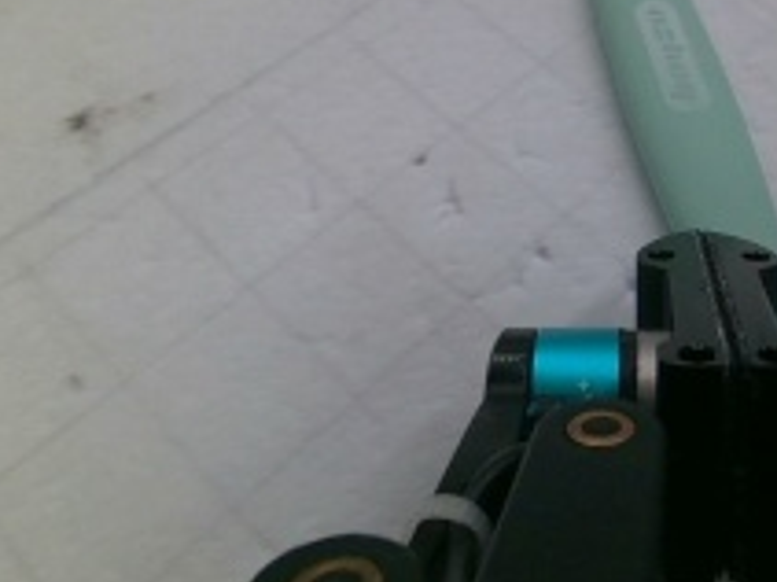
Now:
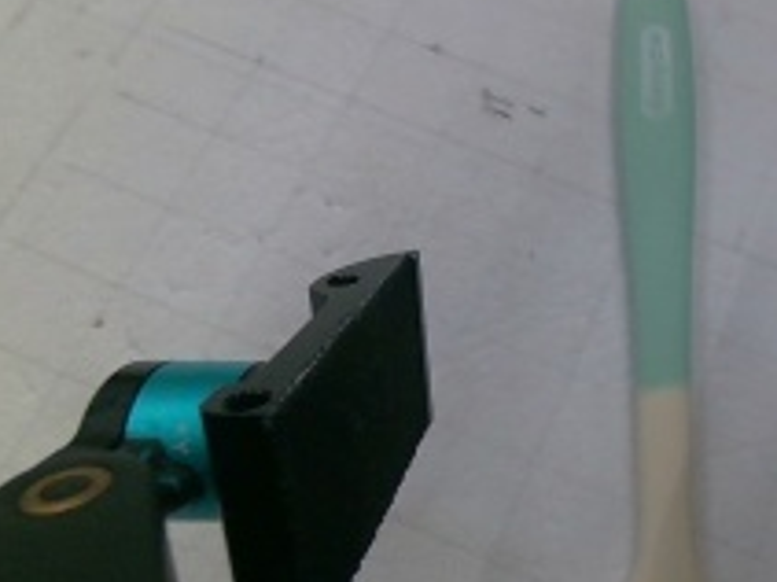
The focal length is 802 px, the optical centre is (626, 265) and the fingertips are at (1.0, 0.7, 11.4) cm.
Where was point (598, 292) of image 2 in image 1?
out of view
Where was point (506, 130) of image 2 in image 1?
out of view
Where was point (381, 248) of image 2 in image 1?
out of view
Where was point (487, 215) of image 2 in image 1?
out of view
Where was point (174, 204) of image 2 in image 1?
[551, 62]
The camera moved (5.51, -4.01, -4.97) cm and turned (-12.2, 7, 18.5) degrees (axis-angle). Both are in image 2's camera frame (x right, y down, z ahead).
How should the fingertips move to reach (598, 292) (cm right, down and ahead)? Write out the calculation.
Match in image 1: out of view, so can't triangulate
Estimated depth: about 17.3 cm
Right of the camera = (x - centre x) * depth / focal length = (598 - 626) * 17.3 / 802 = -0.6 cm
Down from the camera = (y - centre y) * depth / focal length = (292 - 265) * 17.3 / 802 = 0.6 cm
From the fingertips = (right, down, depth) - fingertips = (-0.6, 0.6, 17.3) - (1.0, 0.7, 11.4) = (-1.6, -0.1, 5.9) cm
Is that point where the fingertips would close? no
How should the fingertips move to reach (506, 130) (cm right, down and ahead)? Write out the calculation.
Match in image 1: out of view, so can't triangulate
Estimated depth: about 18.4 cm
Right of the camera = (x - centre x) * depth / focal length = (506 - 626) * 18.4 / 802 = -2.8 cm
Down from the camera = (y - centre y) * depth / focal length = (130 - 265) * 18.4 / 802 = -3.1 cm
From the fingertips = (right, down, depth) - fingertips = (-2.8, -3.1, 18.4) - (1.0, 0.7, 11.4) = (-3.8, -3.8, 7.0) cm
Is that point where the fingertips would close? no
